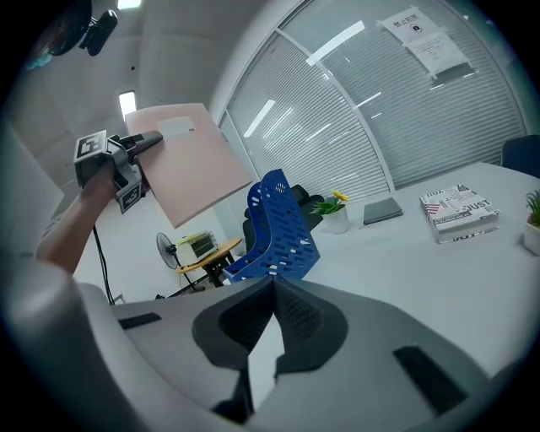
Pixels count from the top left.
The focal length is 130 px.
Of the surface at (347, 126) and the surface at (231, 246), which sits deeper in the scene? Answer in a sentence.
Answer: Of the surface at (347, 126) and the surface at (231, 246), the one sitting further away is the surface at (231, 246).
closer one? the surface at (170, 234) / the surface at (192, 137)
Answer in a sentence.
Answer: Comparing the surface at (170, 234) with the surface at (192, 137), the nearer to the camera is the surface at (192, 137).
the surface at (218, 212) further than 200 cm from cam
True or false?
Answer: True
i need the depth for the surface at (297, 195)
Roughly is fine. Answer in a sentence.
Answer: From the lens, the surface at (297, 195) is about 94 cm away.
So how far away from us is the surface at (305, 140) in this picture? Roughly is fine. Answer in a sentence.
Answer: In camera coordinates, the surface at (305, 140) has a depth of 87 cm.
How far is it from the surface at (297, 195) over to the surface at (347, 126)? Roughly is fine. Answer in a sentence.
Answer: distance from the surface at (297, 195) to the surface at (347, 126) is roughly 58 cm
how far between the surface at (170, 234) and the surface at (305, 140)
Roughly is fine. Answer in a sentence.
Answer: Taking depth into account, the surface at (170, 234) and the surface at (305, 140) are 333 cm apart.
